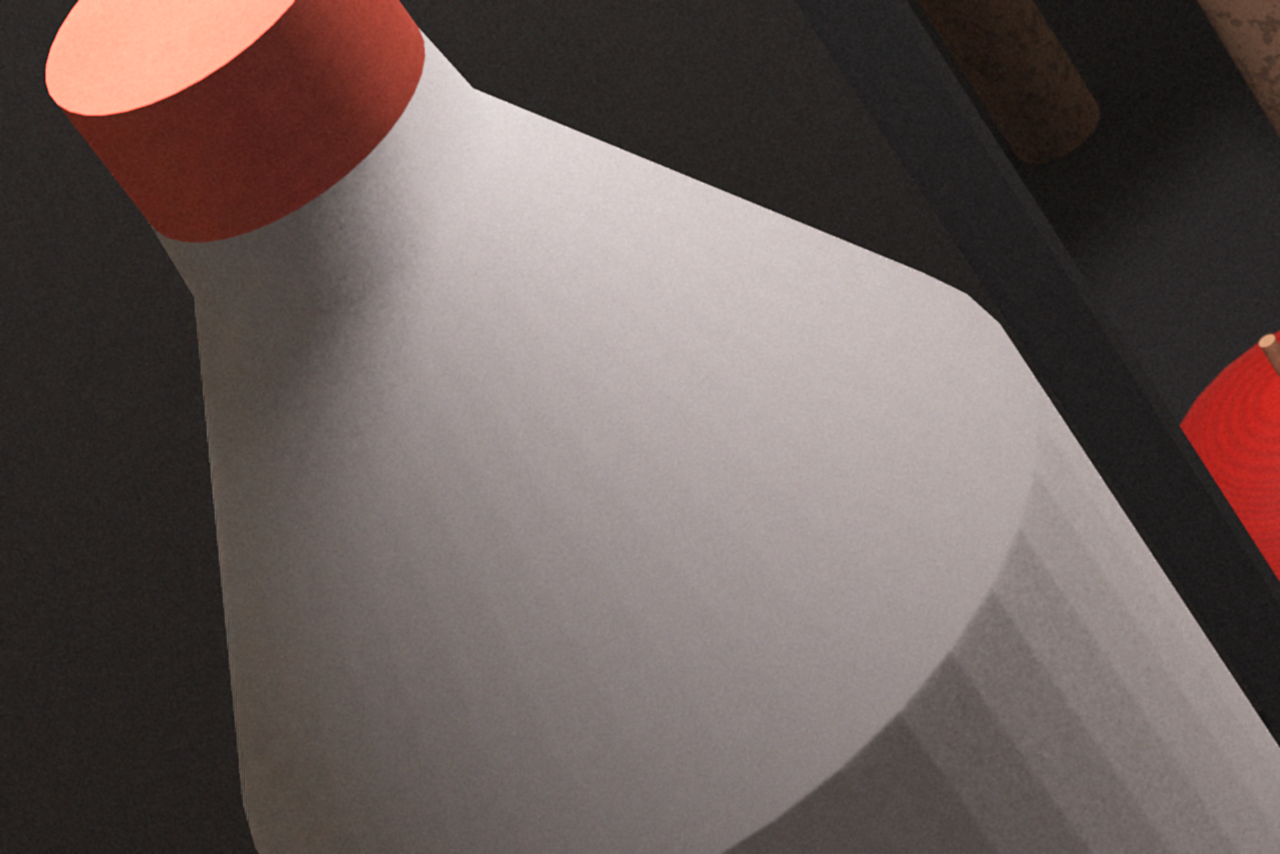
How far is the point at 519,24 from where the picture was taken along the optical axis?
1.919ft

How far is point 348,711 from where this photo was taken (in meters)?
0.480

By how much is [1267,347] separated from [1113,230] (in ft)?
0.600

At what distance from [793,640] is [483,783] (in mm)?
31

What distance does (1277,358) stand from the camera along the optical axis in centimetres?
74.9

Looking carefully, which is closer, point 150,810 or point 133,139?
point 133,139

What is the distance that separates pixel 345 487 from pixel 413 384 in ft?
0.039

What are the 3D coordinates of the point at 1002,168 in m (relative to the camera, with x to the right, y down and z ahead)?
(0.042, -0.030, 0.604)

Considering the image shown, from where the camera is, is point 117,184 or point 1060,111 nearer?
point 117,184

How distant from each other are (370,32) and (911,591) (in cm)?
7.0

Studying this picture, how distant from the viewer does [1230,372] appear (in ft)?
2.531

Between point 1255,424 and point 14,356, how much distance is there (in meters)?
0.218

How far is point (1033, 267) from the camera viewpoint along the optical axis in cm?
61.0

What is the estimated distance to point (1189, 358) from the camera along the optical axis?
0.891 meters

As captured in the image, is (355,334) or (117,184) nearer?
(355,334)

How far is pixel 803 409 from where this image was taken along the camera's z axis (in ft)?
1.563

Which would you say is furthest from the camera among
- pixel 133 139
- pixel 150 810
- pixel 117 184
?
pixel 150 810

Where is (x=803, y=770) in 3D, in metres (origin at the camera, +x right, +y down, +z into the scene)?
(0.015, 0.031, 0.470)

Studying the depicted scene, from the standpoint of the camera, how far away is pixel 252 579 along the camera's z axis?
48.5cm

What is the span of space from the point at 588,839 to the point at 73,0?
5.82 inches

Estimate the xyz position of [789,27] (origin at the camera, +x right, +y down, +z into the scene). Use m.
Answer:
(0.017, -0.045, 0.588)

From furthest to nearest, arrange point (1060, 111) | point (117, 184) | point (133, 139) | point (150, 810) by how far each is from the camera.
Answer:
point (1060, 111) → point (150, 810) → point (117, 184) → point (133, 139)

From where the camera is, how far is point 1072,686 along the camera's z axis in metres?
0.488
